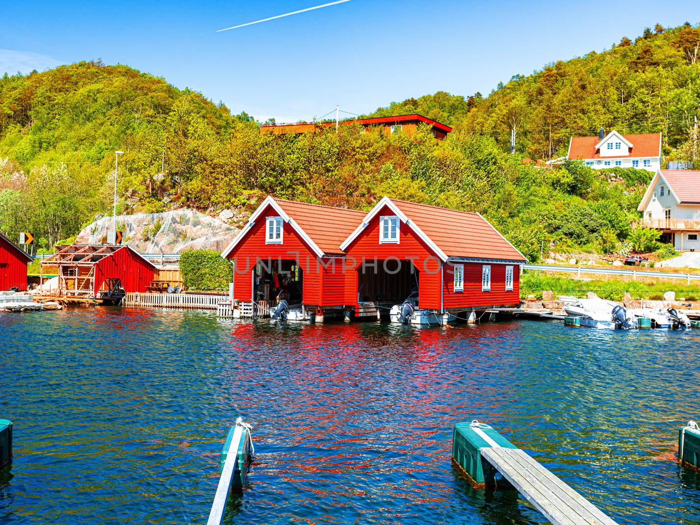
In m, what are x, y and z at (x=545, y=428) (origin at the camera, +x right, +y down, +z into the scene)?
(5.96, 5.06, 19.28)

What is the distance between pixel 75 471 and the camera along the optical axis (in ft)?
49.3

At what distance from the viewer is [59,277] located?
5891 cm

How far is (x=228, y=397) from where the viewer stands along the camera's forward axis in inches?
885

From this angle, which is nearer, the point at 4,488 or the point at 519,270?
the point at 4,488

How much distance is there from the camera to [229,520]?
12655mm

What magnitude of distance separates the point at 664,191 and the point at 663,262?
14.1 meters

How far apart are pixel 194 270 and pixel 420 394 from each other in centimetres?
4270

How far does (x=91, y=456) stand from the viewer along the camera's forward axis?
52.7 feet

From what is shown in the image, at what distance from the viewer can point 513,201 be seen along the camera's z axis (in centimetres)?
7908

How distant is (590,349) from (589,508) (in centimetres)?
2532

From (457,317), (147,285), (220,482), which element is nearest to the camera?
(220,482)

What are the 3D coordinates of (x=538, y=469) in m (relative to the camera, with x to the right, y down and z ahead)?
(3.96, 4.35, 13.29)

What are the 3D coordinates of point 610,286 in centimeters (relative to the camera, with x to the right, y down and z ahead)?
(2178, 204, 5297)

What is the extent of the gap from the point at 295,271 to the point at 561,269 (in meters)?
25.4

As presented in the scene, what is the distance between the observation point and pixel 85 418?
63.8 ft

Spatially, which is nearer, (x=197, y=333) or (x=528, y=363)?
(x=528, y=363)

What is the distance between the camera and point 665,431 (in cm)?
1900

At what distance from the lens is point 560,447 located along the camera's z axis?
57.1ft

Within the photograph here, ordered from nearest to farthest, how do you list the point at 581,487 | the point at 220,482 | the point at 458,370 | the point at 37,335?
the point at 220,482, the point at 581,487, the point at 458,370, the point at 37,335

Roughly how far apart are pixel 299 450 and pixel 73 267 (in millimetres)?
49124

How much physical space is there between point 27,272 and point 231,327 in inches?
1788
